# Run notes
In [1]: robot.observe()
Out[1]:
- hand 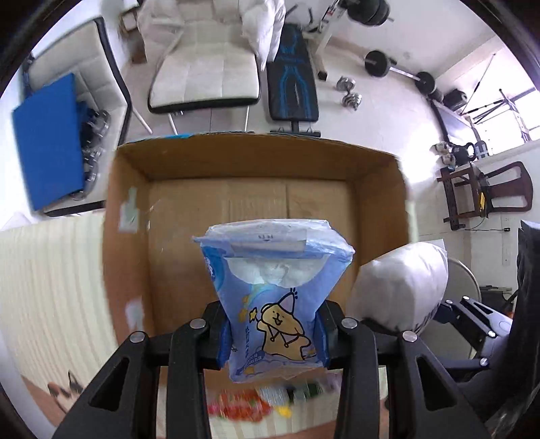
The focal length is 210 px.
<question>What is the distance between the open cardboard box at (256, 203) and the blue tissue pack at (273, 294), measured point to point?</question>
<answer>~0.203 metres</answer>
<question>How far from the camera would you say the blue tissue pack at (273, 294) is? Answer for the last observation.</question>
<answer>~0.084 metres</answer>
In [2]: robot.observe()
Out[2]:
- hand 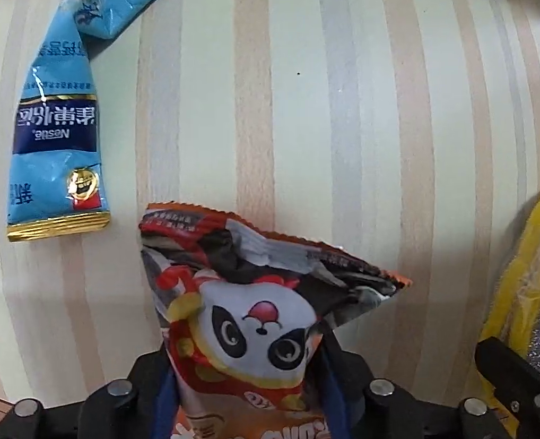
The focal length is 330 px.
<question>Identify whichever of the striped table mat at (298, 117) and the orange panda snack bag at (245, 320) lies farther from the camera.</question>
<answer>the striped table mat</answer>
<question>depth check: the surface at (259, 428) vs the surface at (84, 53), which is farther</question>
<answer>the surface at (84, 53)</answer>
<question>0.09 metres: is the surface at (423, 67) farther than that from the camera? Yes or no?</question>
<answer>yes</answer>
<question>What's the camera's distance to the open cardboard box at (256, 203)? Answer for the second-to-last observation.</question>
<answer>~0.276 metres</answer>
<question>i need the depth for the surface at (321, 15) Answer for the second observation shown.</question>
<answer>~0.117 metres</answer>
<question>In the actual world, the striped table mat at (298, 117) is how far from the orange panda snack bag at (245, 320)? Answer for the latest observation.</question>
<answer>~0.078 metres</answer>
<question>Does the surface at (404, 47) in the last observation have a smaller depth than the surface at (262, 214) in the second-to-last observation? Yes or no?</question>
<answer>yes</answer>
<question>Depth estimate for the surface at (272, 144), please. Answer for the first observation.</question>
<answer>~0.190 metres</answer>
